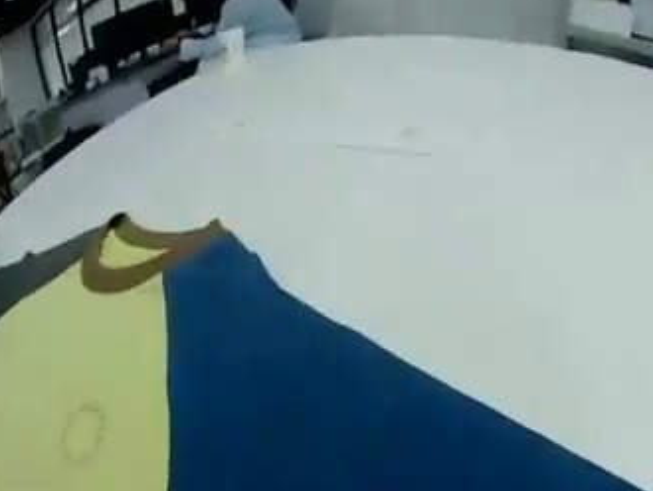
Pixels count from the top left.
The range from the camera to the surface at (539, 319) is 0.162 m.
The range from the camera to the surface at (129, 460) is 0.150 m.
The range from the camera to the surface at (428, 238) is 0.222 m.
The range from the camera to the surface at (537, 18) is 1.924 m.
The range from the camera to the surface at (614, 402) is 0.121 m.
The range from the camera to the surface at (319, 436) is 0.137 m.
